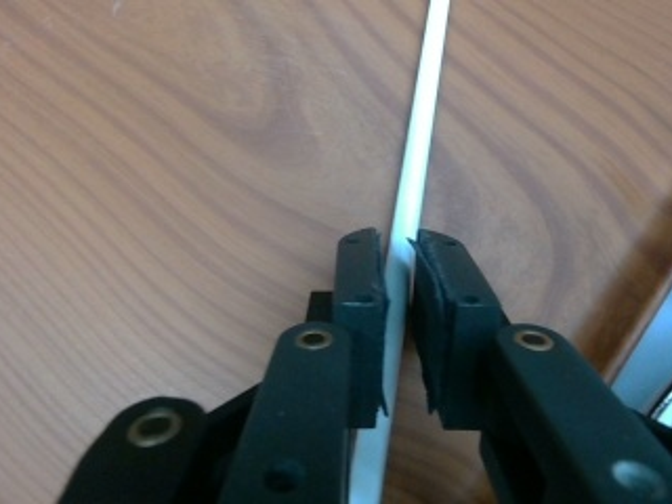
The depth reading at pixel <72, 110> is 12.0 centimetres.
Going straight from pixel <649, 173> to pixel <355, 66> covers 8.7 centimetres.
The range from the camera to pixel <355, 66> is 12.6 centimetres.
